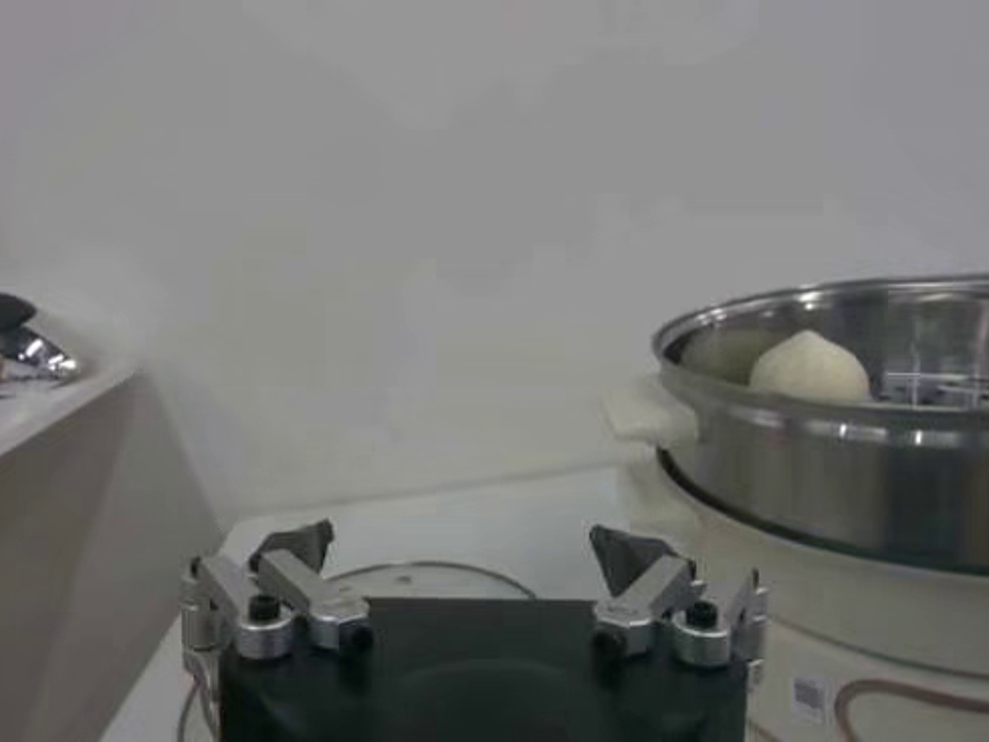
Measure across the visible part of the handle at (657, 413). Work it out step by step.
Real size ≈ 4.0 cm
Edge pixels: (615, 434), (680, 402)
Size in the image = √((680 - 615)² + (434 - 402)²) = 72 px
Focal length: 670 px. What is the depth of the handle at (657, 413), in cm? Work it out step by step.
Depth = focal length · real size / size in the image = 670 · 4.0 / 72 = 37.2 cm
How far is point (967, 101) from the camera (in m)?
0.65
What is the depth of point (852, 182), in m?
0.68
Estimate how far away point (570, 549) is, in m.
0.61
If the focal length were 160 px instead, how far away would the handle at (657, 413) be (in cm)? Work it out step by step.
Depth = focal length · real size / size in the image = 160 · 4.0 / 72 = 8.9 cm
